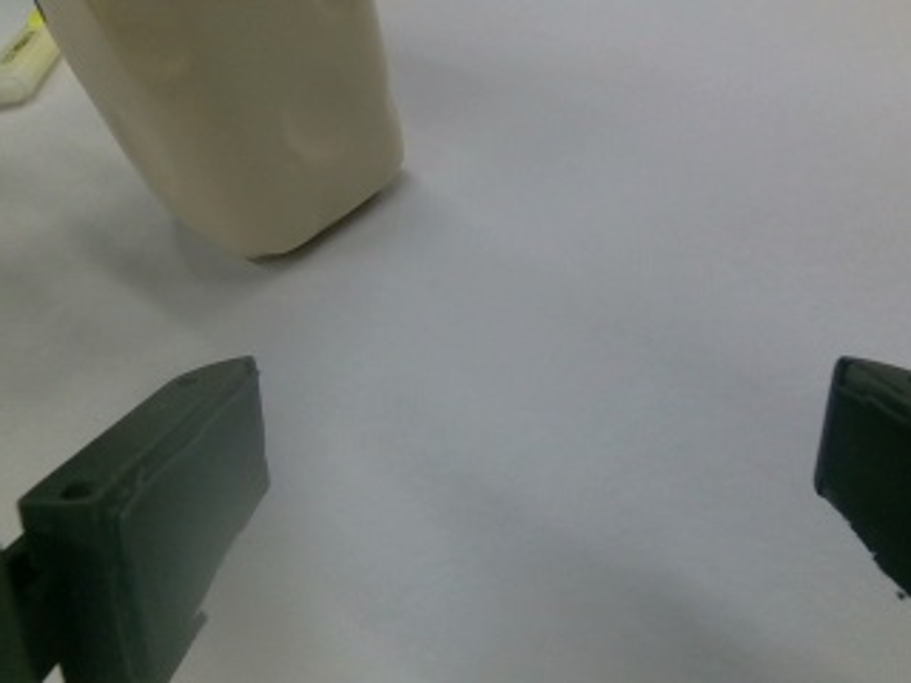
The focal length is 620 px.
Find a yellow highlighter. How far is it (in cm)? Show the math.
Pixel: (12, 78)
Endpoints: (4, 51), (41, 82)
Span in pixels = √((41 - 4)² + (82 - 51)²) = 48 px
Physical span ≈ 2.7 cm
Distance from the camera = focal length × physical span / span in pixels = 620 × 2.7 / 48 = 34.9 cm
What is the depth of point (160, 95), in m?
0.163
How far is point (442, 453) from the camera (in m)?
0.160
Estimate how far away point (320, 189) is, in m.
0.205
